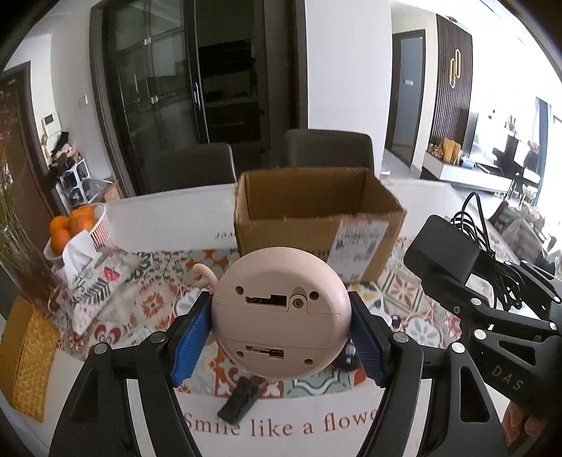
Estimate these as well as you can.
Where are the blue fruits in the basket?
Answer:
They're orange, at the left.
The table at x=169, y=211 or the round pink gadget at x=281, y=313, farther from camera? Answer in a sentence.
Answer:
Of the table at x=169, y=211 and the round pink gadget at x=281, y=313, the more distant from the viewpoint is the table.
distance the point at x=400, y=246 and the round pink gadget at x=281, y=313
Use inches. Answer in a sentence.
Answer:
The distance from the point at x=400, y=246 to the round pink gadget at x=281, y=313 is 17.1 inches.
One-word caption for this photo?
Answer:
Tabletop
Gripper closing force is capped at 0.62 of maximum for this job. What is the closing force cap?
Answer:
0.62 of maximum
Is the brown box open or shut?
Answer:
The brown box is open at the top.
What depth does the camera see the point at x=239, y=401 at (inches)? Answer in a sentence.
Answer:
The depth of the point at x=239, y=401 is 8.2 inches.
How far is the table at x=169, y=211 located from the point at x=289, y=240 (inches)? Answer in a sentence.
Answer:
The table at x=169, y=211 and the point at x=289, y=240 are 17.9 inches apart.
